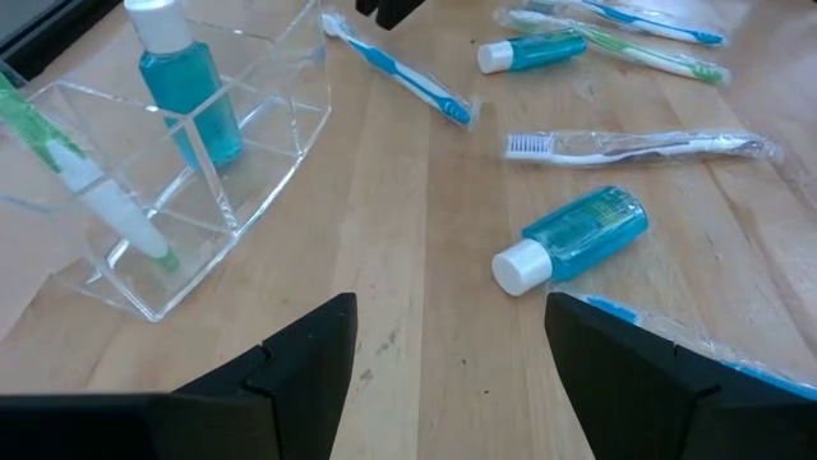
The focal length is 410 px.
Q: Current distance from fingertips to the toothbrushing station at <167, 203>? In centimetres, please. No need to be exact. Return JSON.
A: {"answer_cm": 20}
